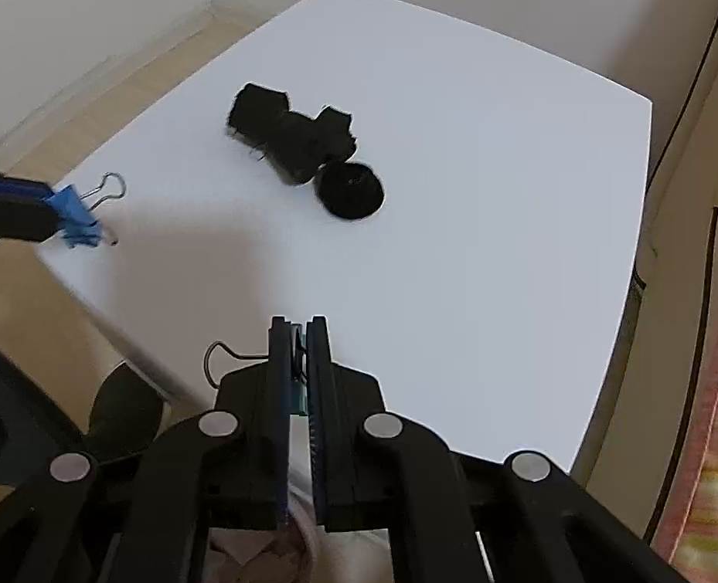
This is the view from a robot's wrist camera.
- Which lies at the greater depth: the spot at pixel <82, 15> or the spot at pixel <657, 340>?
A. the spot at pixel <657, 340>
B. the spot at pixel <82, 15>
- B
- Which lies at the greater depth: the spot at pixel <661, 61> or the spot at pixel <361, 364>?
A. the spot at pixel <661, 61>
B. the spot at pixel <361, 364>
- A
- Which lies at the greater depth: the spot at pixel <603, 59> or the spot at pixel <491, 112>?
A. the spot at pixel <491, 112>
B. the spot at pixel <603, 59>
- B
- Depth to the spot at pixel <6, 389>, please.
A. 11.8 in
B. 5.8 in
C. 23.9 in
D. 2.8 in
- A
